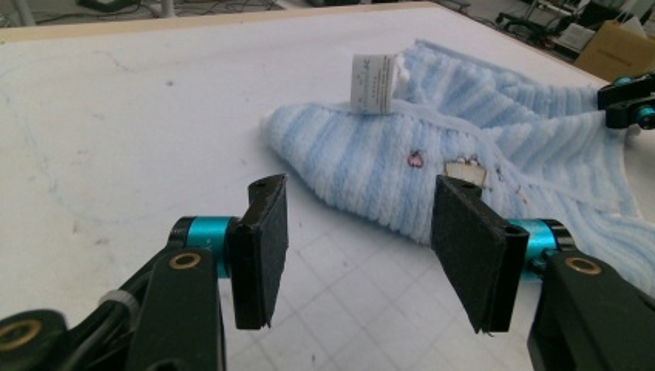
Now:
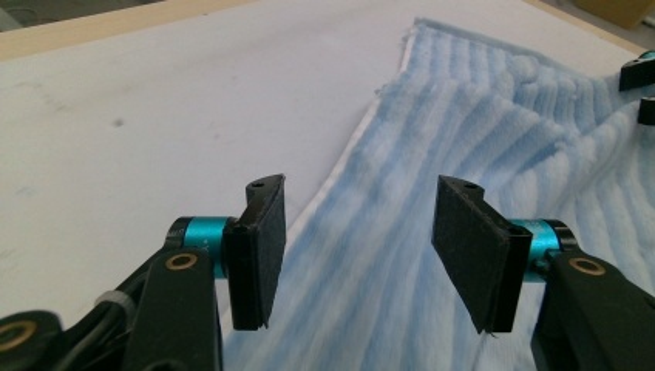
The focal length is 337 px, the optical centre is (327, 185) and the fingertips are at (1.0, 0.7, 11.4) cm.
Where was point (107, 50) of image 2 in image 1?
[163, 38]
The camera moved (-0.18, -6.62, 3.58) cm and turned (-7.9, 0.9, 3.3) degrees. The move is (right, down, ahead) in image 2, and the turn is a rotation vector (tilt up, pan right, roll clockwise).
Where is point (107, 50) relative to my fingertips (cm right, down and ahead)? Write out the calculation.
In image 1: (163, 38)
Lens distortion: small
Without the rotation = (163, 38) rotated by (7.9, -0.9, -3.3) degrees = (134, -12)
Parallax in y = -12 − 50 = -62 px
Pixels from centre = -12 − 185 = -197 px
Depth = (focal length × move down − pixels from centre × move ahead) ÷ parallax = (337 × (-6.62) − (-197) × 3.58) ÷ (-62) = (-2230.94 − (-705.26)) ÷ (-62) = -1525.68 ÷ (-62) = 24.6 cm
Right of the camera ≈ -16.3 cm
Down from the camera ≈ -10.0 cm
Offset = (right, down, depth) − fingertips = (-16.3, -10.0, 24.6) − (1.0, 0.7, 11.4) = (-17.3, -10.7, 13.2) cm
Between the fingers? no
